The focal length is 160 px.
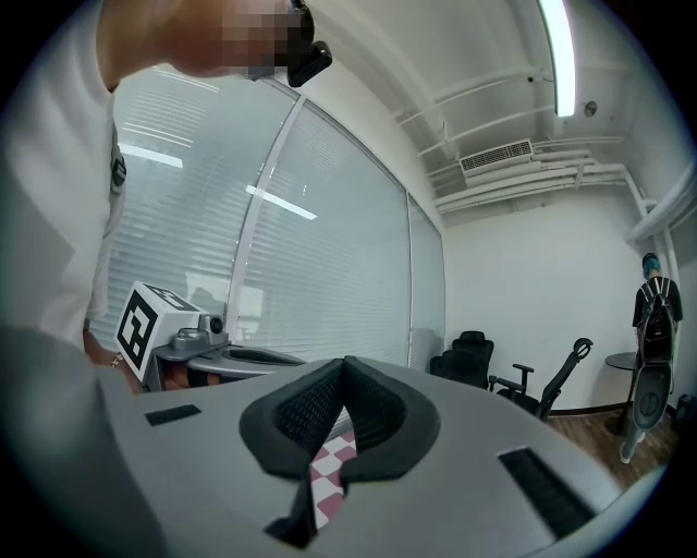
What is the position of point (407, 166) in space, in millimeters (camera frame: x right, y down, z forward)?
(626, -1171, 1505)

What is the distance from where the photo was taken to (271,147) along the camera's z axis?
511mm

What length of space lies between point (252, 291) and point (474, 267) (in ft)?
8.11

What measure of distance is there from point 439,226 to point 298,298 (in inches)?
86.07

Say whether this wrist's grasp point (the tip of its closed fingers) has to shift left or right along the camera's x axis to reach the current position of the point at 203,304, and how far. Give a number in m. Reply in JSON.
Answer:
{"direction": "left", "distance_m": 0.387}

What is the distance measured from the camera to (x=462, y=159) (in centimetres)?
141.9

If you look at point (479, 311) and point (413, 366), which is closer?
point (413, 366)

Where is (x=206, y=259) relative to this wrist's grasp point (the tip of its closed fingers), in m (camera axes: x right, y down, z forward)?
(-0.390, -0.098, 0.265)

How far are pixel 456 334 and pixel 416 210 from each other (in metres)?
1.66

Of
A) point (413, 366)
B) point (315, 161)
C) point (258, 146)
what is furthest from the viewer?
point (413, 366)

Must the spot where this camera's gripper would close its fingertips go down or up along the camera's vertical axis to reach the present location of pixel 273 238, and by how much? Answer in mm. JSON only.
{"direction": "up", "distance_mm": 179}

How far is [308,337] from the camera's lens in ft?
1.86

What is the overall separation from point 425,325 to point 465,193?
5.645ft

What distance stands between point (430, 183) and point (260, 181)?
243.1 cm

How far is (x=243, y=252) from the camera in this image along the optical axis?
1.415 ft

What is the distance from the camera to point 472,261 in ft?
6.37

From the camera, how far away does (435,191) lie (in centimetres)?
217.4

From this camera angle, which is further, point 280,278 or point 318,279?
point 318,279

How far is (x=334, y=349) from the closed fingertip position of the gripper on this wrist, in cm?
59.5

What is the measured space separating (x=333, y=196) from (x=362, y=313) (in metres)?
0.57

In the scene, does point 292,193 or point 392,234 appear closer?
point 292,193

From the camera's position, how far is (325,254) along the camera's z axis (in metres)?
0.66

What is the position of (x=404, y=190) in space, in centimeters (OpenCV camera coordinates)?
(50.1, -77.5, 134.2)

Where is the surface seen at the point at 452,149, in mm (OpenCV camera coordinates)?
(1405, -1716, 1682)

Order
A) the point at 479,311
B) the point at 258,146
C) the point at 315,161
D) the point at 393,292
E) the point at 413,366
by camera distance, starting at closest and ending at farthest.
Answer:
the point at 258,146 → the point at 315,161 → the point at 393,292 → the point at 413,366 → the point at 479,311

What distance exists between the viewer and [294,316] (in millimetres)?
536

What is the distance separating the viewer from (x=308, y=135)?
65.3 centimetres
